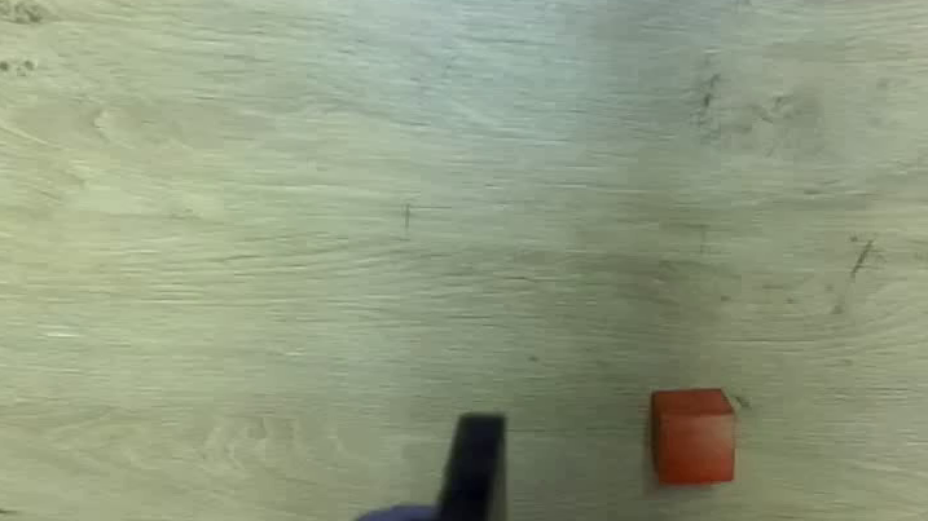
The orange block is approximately 1.7 in in width.
